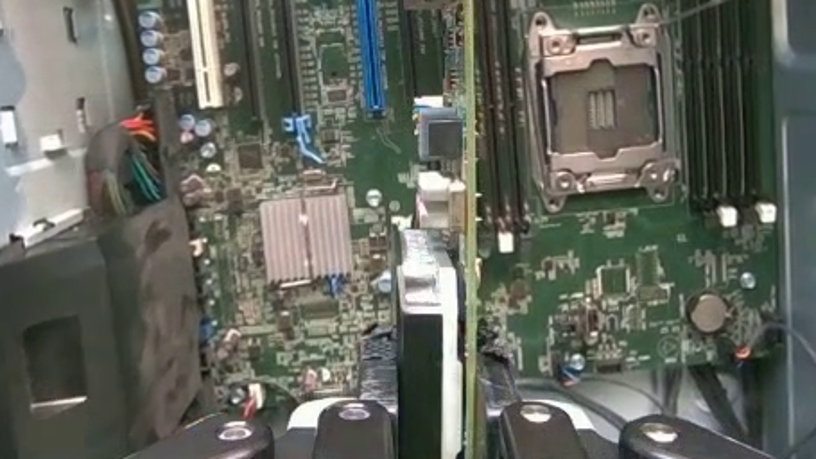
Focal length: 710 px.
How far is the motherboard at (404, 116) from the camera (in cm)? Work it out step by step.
Real span ≈ 30.9 cm
Edge pixels: (179, 159), (768, 49)
Apparent span = √((768 − 179)² + (159 − 49)²) = 599 px
Depth = focal length × real span ÷ apparent span = 710 × 30.9 ÷ 599 = 36.6 cm
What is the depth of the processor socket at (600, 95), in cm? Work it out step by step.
Real span ≈ 8.3 cm
Edge pixels: (596, 27), (607, 190)
Apparent span = √((607 − 596)² + (190 − 27)²) = 163 px
Depth = focal length × real span ÷ apparent span = 710 × 8.3 ÷ 163 = 36.2 cm
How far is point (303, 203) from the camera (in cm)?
36.3
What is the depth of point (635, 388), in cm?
38.9
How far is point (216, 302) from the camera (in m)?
0.370
